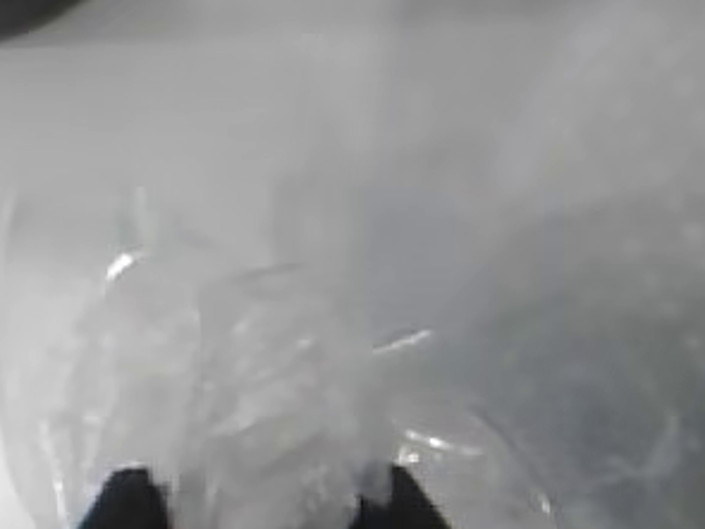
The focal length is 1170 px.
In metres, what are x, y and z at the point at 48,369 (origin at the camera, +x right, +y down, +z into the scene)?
(-0.042, 0.014, 0.158)

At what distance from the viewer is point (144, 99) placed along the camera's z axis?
0.505 ft

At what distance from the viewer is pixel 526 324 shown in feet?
0.534

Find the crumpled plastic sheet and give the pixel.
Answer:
[259,398]

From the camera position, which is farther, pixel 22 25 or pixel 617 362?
pixel 617 362

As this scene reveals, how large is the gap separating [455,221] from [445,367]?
0.066ft

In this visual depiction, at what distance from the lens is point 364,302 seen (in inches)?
6.32

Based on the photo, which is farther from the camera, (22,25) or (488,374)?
(488,374)

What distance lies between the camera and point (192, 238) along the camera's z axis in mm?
157

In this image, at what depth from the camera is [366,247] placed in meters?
0.159

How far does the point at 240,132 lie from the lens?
0.156 meters

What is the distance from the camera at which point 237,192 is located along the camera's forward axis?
0.515 feet

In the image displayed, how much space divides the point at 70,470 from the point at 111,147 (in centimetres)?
4.5

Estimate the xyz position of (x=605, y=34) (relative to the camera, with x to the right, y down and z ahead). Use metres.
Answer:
(0.033, -0.030, 0.158)

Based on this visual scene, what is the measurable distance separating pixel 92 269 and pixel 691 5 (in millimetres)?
87

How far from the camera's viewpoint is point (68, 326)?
0.517 feet
